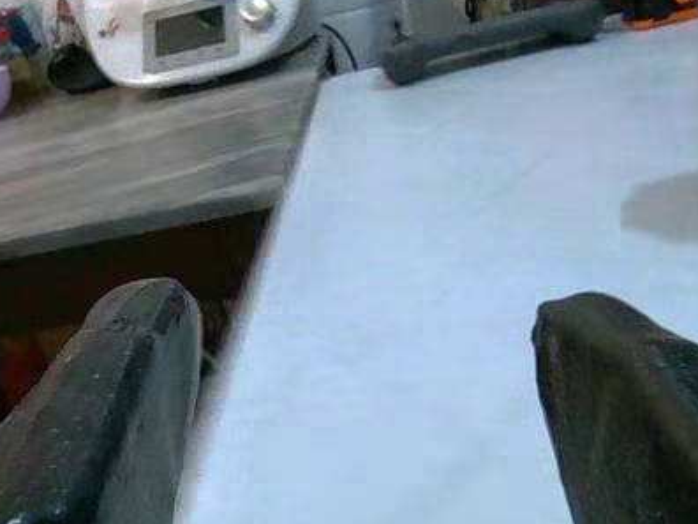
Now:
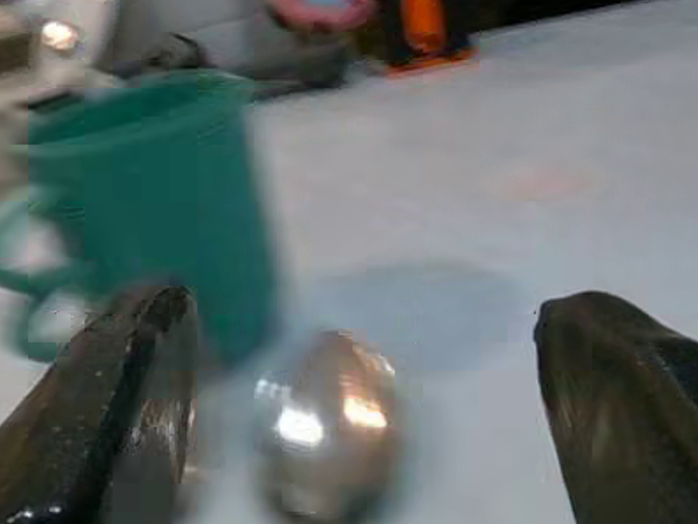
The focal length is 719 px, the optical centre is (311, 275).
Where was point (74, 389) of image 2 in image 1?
on the gripper
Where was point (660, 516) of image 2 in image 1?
on the gripper
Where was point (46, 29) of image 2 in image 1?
[233, 4]
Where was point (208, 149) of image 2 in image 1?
out of view
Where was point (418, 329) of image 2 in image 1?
out of view
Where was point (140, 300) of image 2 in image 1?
on the gripper
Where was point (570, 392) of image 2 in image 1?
on the gripper
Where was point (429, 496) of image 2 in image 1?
out of view
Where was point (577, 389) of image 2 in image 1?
on the gripper
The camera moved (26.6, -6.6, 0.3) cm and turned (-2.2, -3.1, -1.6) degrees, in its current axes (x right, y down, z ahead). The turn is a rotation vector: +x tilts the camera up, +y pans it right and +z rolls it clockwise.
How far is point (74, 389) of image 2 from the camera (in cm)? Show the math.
Same point in image 1: it moves with the camera, so can't triangulate
Estimated depth ≈ 7.0 cm
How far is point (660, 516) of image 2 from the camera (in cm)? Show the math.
Same point in image 1: it moves with the camera, so can't triangulate
Estimated depth ≈ 6.8 cm
